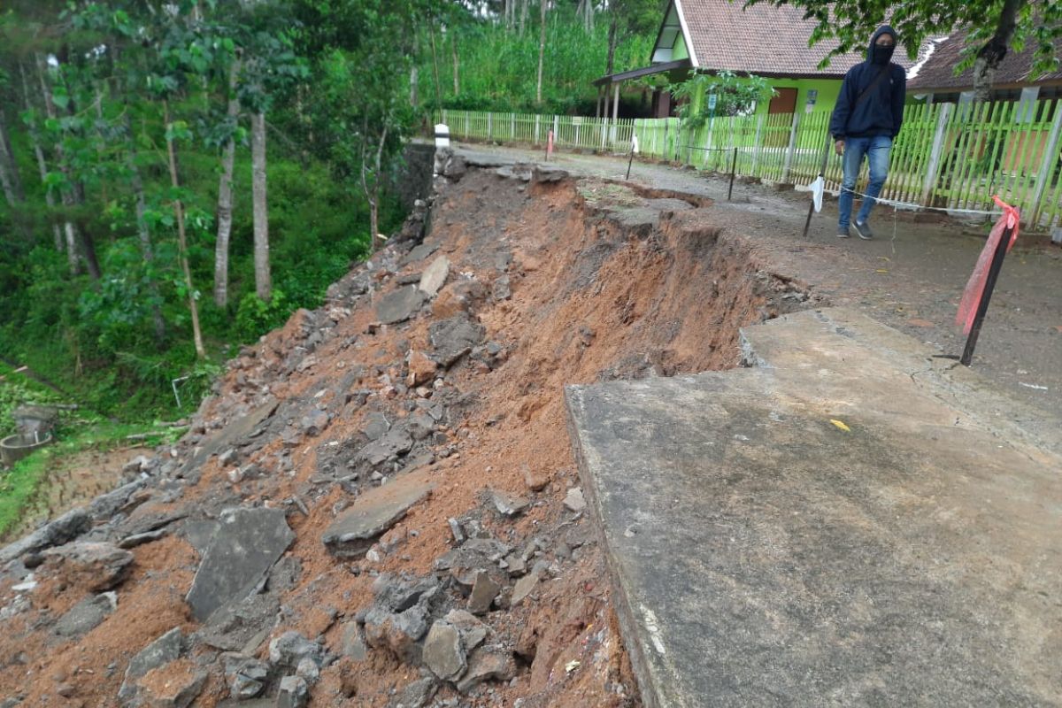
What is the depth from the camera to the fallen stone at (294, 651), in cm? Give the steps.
Opposite edges: (267, 648), (322, 648)
Actual span parallel to the image plane: about 28.6 cm
Span in pixels = 322 - 267 = 55 px
Focal length: about 660 px
Depth = focal length * actual span / span in pixels = 660 * 28.6 / 55 = 343.2 cm
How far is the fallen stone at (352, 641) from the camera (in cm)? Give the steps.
Opposite edges: (354, 621), (354, 661)
Actual span parallel to the image plane: about 19.7 cm
Span in pixels = 661 - 621 = 40 px
Depth = focal length * actual span / span in pixels = 660 * 19.7 / 40 = 325.1 cm
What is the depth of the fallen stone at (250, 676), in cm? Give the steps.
Opposite edges: (224, 673), (269, 673)
Actual span parallel to the image plane: about 23.2 cm
Span in pixels = 269 - 224 = 45 px
Depth = focal length * actual span / span in pixels = 660 * 23.2 / 45 = 340.3 cm
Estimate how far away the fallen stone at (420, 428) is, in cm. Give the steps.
Opposite edges: (405, 426), (435, 426)
Actual span parallel to the image plane: about 28.2 cm
Span in pixels = 435 - 405 = 30 px
Depth = focal length * actual span / span in pixels = 660 * 28.2 / 30 = 620.4 cm
